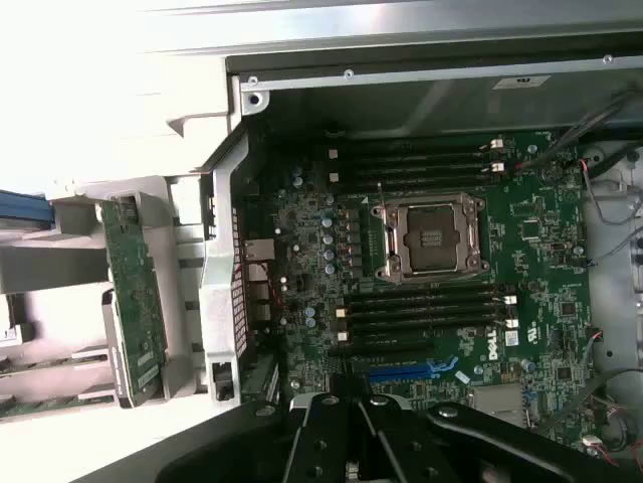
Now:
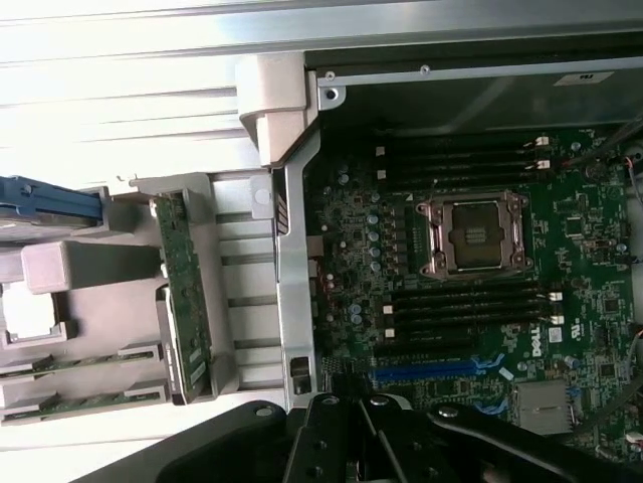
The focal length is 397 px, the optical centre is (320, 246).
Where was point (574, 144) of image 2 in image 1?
[530, 146]
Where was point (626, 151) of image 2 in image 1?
[584, 153]
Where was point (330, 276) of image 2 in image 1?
[283, 279]
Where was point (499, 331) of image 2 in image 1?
[455, 334]
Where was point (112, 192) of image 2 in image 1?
[49, 197]
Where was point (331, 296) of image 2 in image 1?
[283, 299]
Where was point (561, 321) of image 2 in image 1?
[515, 324]
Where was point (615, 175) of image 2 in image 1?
[572, 178]
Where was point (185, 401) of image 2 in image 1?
[132, 405]
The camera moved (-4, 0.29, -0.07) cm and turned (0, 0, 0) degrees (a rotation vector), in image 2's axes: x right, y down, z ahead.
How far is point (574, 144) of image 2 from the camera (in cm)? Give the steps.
In image 1: (530, 146)
Lens distortion: small
Corrected for the turn = (530, 146) rotated by (0, 0, 0) degrees = (530, 146)
Parallax in x = 530 − 574 = -44 px
Pixels from centre = 530 − 320 = 210 px
Depth = (focal length × move right − pixels from centre × move ahead) / parallax = (397 × (-4) − 210 × (-0.07)) / (-44) = (-1588 − (-14.7)) / (-44) = -1573.3 / (-44) = 35.8 cm
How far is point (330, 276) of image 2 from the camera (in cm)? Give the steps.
In image 1: (283, 279)
Lens distortion: small
Corrected for the turn = (283, 279) rotated by (0, 0, 0) degrees = (283, 279)
Parallax in x = 283 − 330 = -47 px
Pixels from centre = 283 − 320 = -37 px
Depth = (focal length × move right − pixels from centre × move ahead) / parallax = (397 × (-4) − (-37) × (-0.07)) / (-47) = (-1588 − 2.59) / (-47) = -1590.59 / (-47) = 33.8 cm
